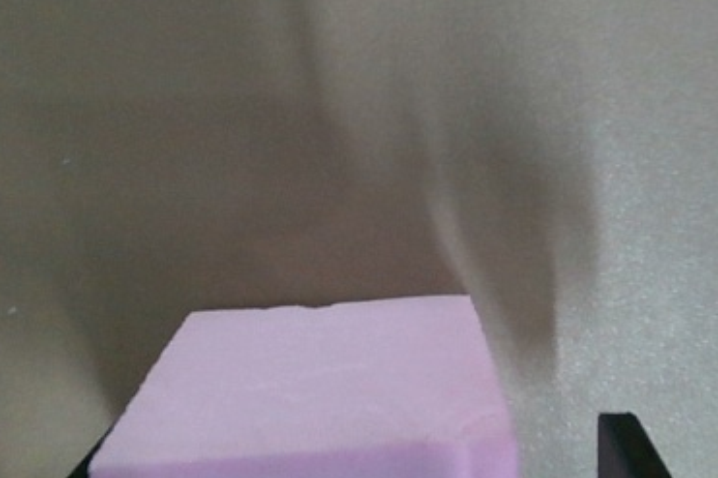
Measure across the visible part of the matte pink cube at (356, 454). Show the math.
Real size ≈ 6.3 cm
Opposite edges: (95, 454), (515, 454)
Size in the image = 515 − 95 = 420 px
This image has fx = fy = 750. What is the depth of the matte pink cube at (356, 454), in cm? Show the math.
Distance = focal length × real size ÷ size in the image = 750 × 6.3 ÷ 420 = 11.2 cm
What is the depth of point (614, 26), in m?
0.159
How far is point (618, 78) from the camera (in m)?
0.161
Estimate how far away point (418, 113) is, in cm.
16.1
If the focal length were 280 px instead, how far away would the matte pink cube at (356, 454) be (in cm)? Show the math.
Distance = focal length × real size ÷ size in the image = 280 × 6.3 ÷ 420 = 4.2 cm
